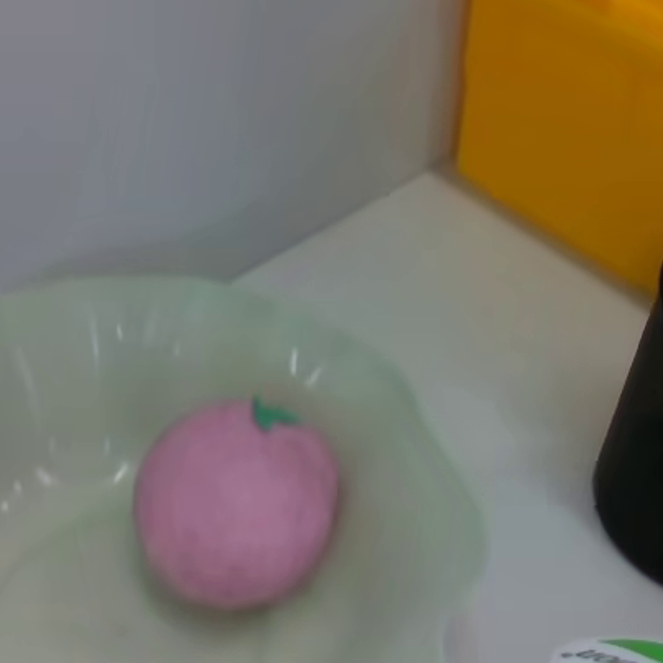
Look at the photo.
For a two-finger grasp, how wide is the pink peach at column 239, row 499 (cm)? Write numbers in words.
six centimetres

The pale green fruit plate at column 407, row 418 — depth (cm)? Write numbers in words.
thirty-three centimetres

